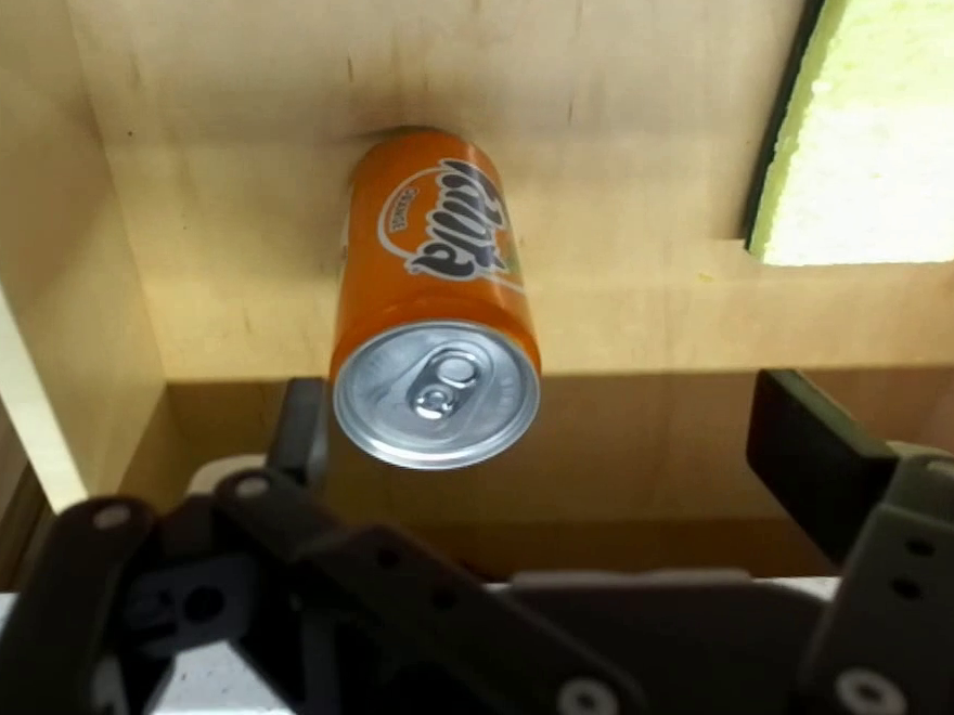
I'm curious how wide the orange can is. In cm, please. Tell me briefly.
About 5.1 cm across.
